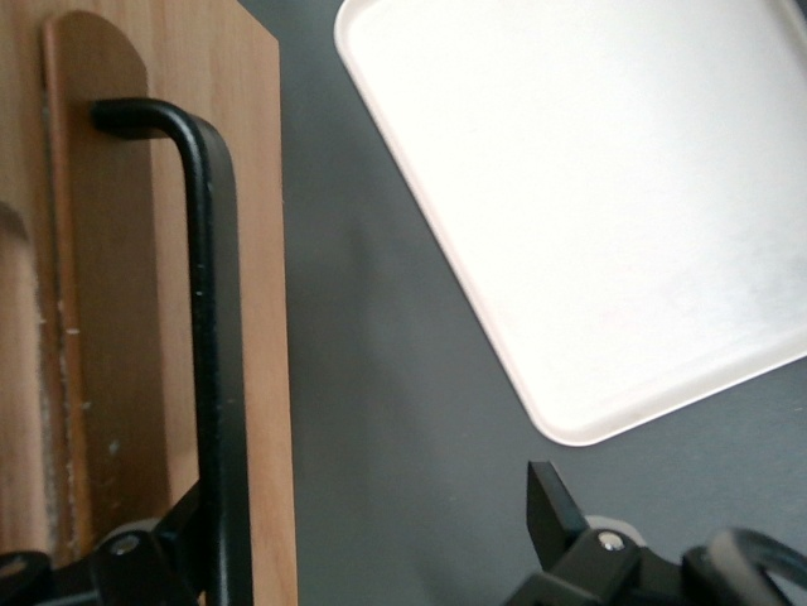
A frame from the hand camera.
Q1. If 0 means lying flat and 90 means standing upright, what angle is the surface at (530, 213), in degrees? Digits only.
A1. 0

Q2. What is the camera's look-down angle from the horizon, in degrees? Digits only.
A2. 76

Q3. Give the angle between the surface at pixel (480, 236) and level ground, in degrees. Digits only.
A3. 0

